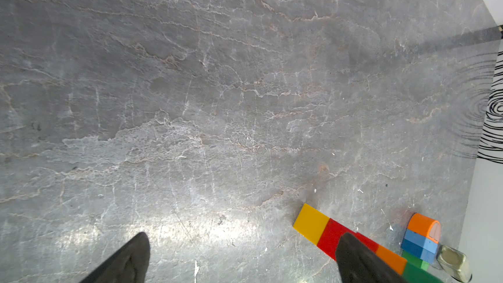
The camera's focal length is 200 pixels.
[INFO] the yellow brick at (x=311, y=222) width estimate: 3.3 cm
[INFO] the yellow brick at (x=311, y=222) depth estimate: 22.6 cm
